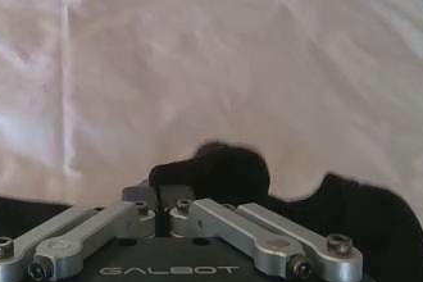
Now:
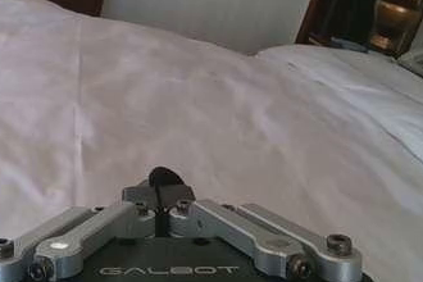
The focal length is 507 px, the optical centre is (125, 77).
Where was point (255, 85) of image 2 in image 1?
out of view
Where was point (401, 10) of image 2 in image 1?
out of view
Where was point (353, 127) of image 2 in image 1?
out of view
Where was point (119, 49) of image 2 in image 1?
out of view
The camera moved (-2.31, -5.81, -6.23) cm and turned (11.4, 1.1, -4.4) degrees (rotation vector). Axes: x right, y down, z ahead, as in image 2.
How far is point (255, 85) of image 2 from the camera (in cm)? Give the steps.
Same point in image 1: out of view, so can't triangulate
Depth by eye ≈ 128.4 cm
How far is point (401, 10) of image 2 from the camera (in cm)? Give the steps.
Same point in image 1: out of view, so can't triangulate
Depth by eye ≈ 237.3 cm
